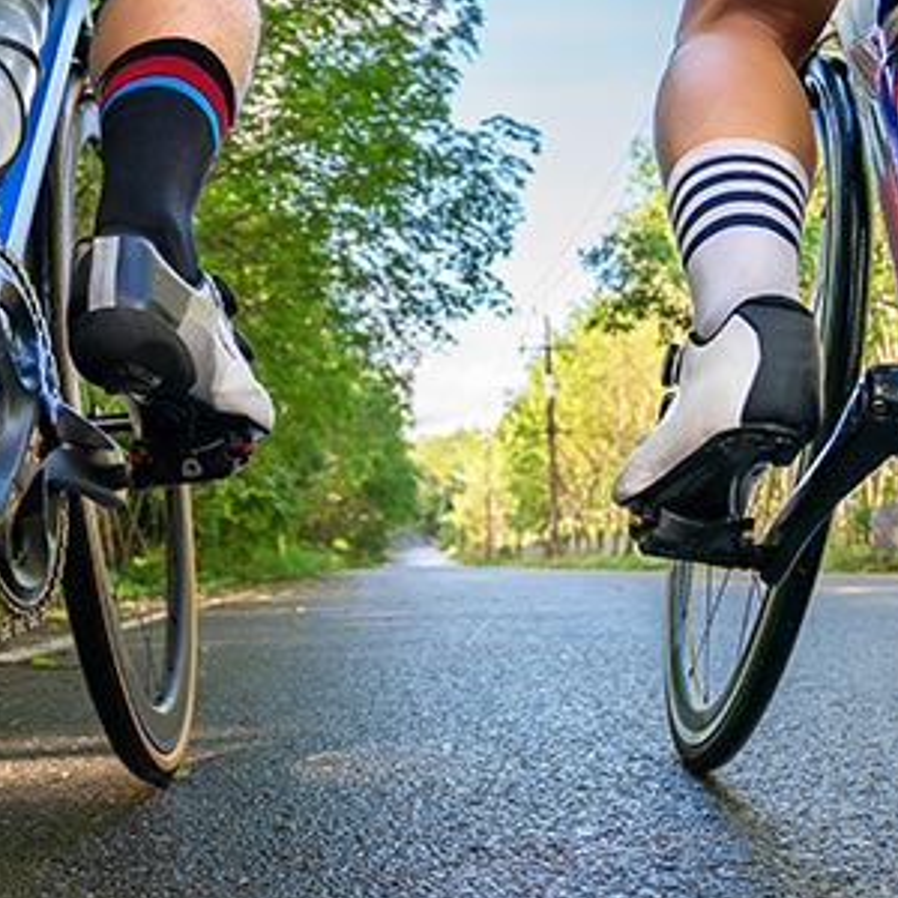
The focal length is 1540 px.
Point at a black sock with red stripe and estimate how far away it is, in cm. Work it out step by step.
Pixel: (163, 142)
Edge pixels: (166, 261), (175, 37)
Apparent span = √((175 - 166)² + (261 - 37)²) = 224 px
Actual span ≈ 17.4 cm
Depth = focal length · actual span / apparent span = 1540 · 17.4 / 224 = 119.6 cm
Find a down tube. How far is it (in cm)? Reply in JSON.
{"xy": [43, 106], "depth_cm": 121.8}
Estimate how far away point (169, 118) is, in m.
1.20
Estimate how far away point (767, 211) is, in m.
1.11
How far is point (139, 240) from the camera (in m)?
1.10
